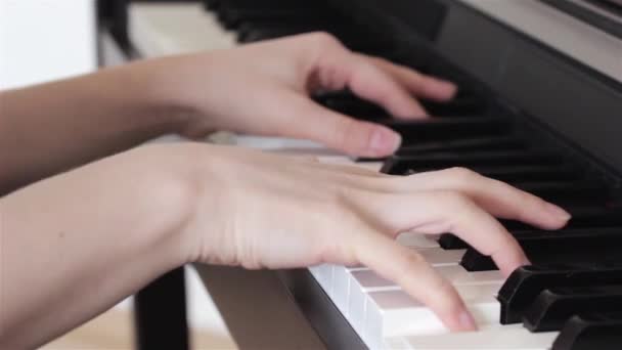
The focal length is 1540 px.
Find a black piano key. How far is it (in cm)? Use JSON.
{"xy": [467, 161], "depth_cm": 74.6}
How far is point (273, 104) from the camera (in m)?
0.808
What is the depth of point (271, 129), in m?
0.808
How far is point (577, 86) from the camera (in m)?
0.745
